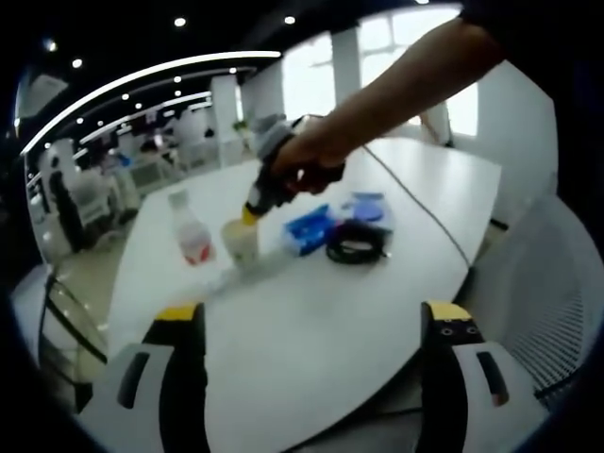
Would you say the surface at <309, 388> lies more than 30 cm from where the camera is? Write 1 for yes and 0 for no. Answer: 0
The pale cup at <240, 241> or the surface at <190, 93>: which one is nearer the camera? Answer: the pale cup at <240, 241>
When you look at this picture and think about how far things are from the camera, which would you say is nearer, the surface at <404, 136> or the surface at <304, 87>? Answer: the surface at <404, 136>
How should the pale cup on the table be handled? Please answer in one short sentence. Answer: Grip it gently by its sides and keep it upright.
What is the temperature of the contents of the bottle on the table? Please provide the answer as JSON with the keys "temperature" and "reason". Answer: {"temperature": null, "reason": "The temperature cannot be determined from a photo."}
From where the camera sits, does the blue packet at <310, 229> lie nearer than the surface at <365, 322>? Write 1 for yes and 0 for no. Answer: 0
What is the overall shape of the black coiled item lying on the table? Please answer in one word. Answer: Ring
